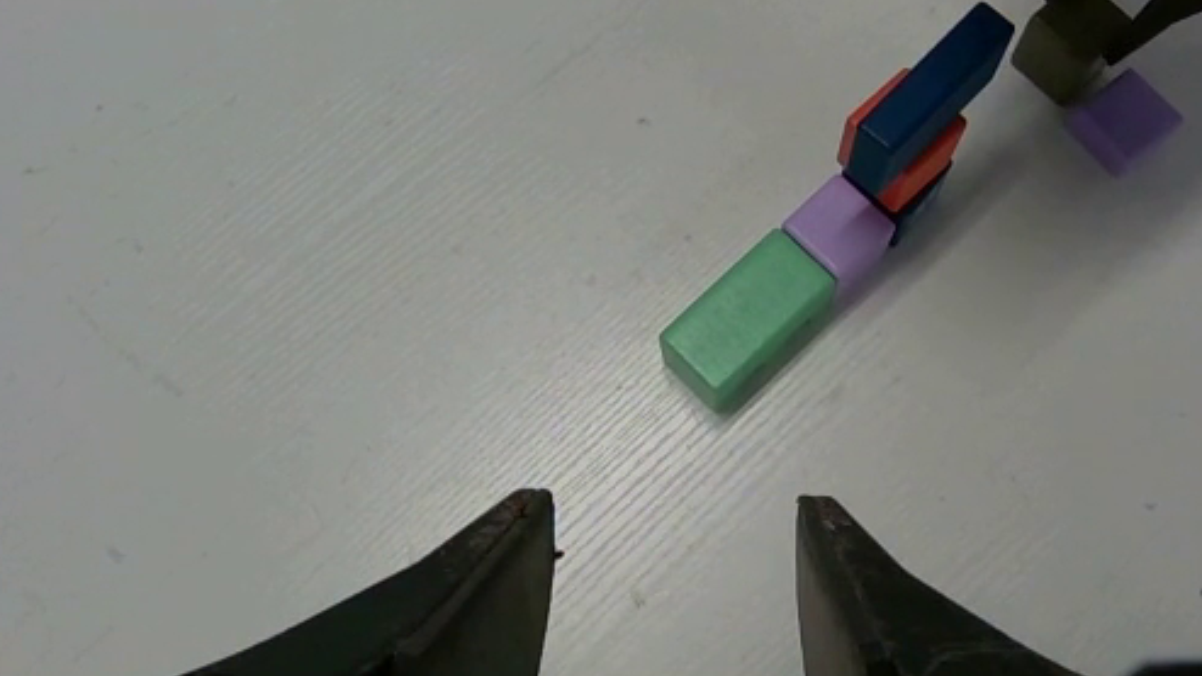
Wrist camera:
Q1. From the dark blue block near (957, 69) to the green block near (767, 302): what is the 3D move in camera-relative left/right, up/down and forward/back? (Unit: centimeters) Count right and up and forward as positive. Answer in JSON.
A1. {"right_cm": -5.5, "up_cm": -6.6, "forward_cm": 4.4}

Q2. Toward the green block near (767, 302) in the image: is the small purple block near (1125, 117) moved up or down? Answer in JSON.
A2. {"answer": "down"}

Q3. Compared with the green block near (767, 302), is the small purple block near (1125, 117) on the right or the left in the picture? Answer in JSON.
A3. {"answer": "right"}

Q4. Suppose the fingers open to 3 cm. Is the dark blue block near (957, 69) too wide to slip between them? Answer in JSON.
A4. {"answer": false}

Q5. Is the small purple block near (1125, 117) less than 5.6 cm wide? Answer in JSON.
A5. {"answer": true}

